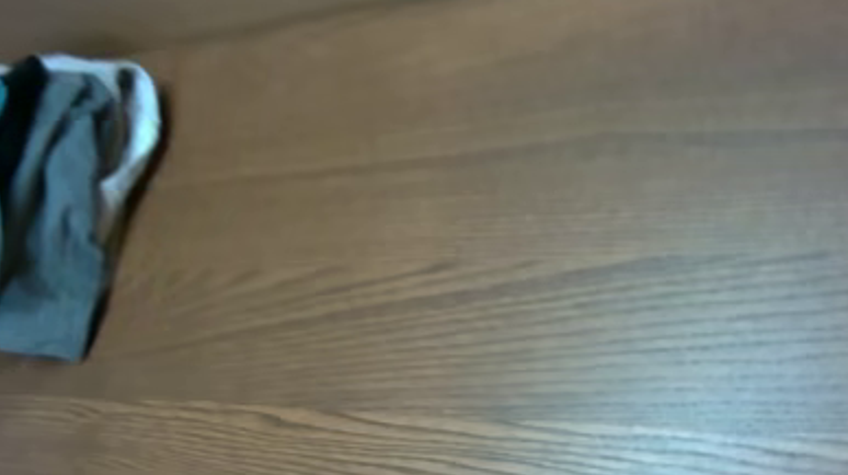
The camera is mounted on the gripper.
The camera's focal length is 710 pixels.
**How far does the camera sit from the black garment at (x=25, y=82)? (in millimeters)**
Looks like 619 mm.

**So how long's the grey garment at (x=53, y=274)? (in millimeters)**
256 mm or so.

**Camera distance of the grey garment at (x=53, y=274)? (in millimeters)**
I'd estimate 636 mm.

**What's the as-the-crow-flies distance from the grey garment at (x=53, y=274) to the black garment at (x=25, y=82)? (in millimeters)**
Estimated: 170 mm.

